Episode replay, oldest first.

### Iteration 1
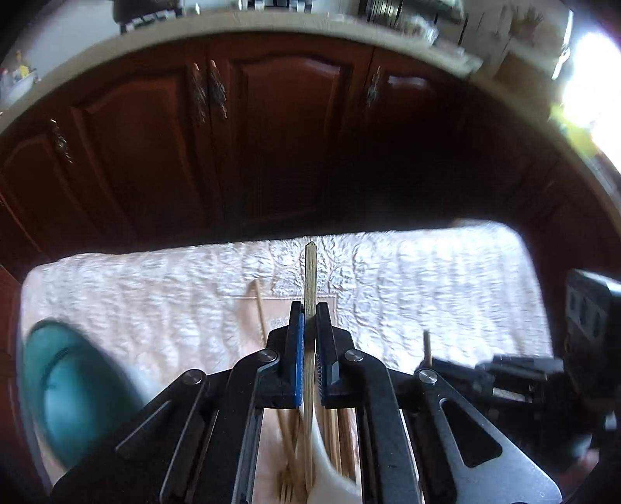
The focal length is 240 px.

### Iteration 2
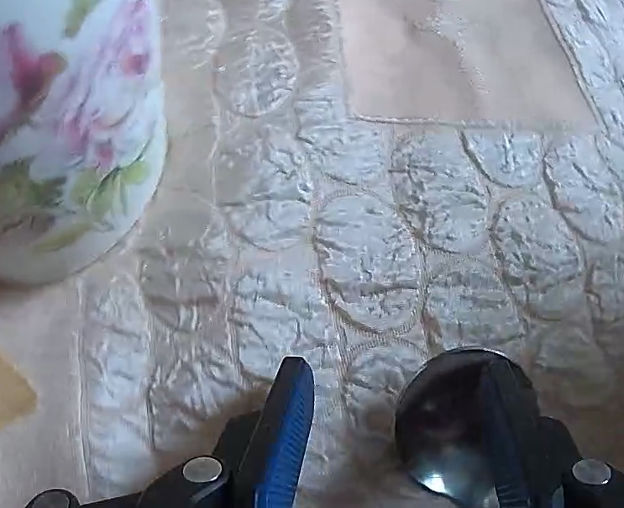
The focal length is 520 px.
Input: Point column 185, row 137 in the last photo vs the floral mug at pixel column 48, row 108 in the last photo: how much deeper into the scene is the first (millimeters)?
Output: 78mm more distance.
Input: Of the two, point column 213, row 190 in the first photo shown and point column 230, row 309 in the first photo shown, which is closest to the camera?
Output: That's point column 230, row 309 in the first photo shown.
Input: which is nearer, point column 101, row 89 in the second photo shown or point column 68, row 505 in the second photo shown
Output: Closer: point column 68, row 505 in the second photo shown
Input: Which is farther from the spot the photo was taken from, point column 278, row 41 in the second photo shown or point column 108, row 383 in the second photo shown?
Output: That would be point column 278, row 41 in the second photo shown.
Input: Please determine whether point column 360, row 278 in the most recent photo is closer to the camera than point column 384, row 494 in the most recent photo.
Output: No
